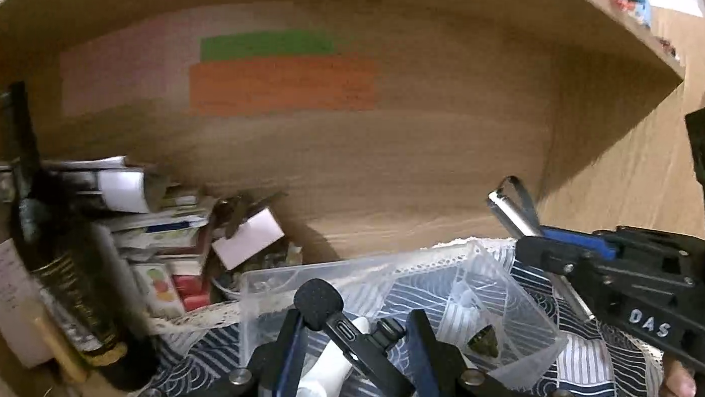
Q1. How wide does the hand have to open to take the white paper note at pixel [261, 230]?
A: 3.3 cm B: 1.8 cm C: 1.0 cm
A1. A

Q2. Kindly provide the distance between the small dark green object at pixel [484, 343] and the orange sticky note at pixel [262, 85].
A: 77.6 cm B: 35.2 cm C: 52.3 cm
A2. B

